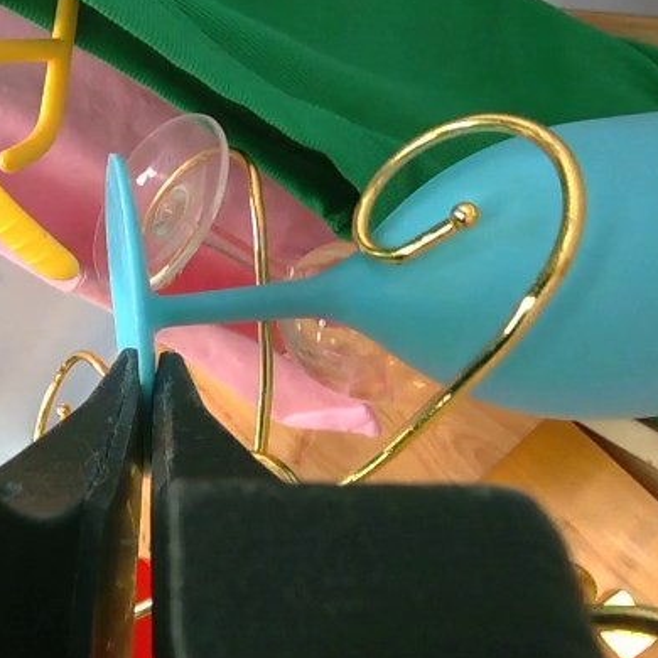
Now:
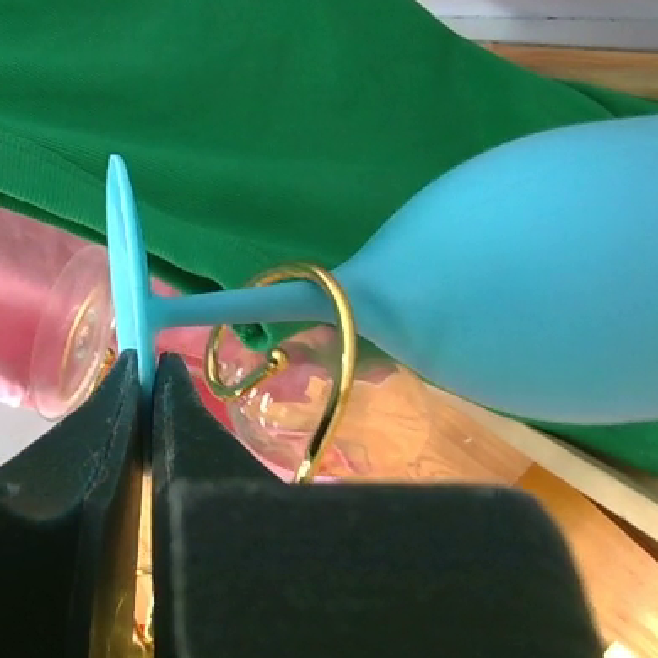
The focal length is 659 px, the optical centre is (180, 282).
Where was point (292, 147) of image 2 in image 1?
[364, 59]
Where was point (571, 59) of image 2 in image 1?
[611, 24]
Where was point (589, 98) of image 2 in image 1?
[640, 56]
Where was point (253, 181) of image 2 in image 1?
[340, 77]
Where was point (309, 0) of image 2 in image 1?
out of view
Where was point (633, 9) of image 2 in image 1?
out of view
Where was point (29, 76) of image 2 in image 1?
out of view
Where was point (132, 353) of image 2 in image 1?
on the gripper
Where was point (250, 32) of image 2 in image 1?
out of view
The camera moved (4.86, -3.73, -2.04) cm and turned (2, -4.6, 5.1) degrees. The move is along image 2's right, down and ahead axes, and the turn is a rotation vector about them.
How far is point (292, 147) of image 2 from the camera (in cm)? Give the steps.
In image 1: (364, 59)
Lens distortion: small
Without the rotation = (364, 59) rotated by (-2, 4.6, -5.1) degrees = (400, 61)
Shift in x = 400 - 292 = 108 px
Pixels from centre = 400 - 180 = 220 px
Depth = (focal length * move right - pixels from centre * move ahead) / shift = (659 * 4.86 - 220 * (-2.04)) / 108 = (3202.74 - (-448.8)) / 108 = 3651.54 / 108 = 33.8 cm
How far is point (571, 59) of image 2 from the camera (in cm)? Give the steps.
In image 1: (611, 24)
Lens distortion: small
Without the rotation = (611, 24) rotated by (-2, 4.6, -5.1) degrees = (658, -5)
Shift in x = 658 - 571 = 87 px
Pixels from centre = 658 - 180 = 478 px
Depth = (focal length * move right - pixels from centre * move ahead) / shift = (659 * 4.86 - 478 * (-2.04)) / 87 = (3202.74 - (-975.12)) / 87 = 4177.86 / 87 = 48.0 cm
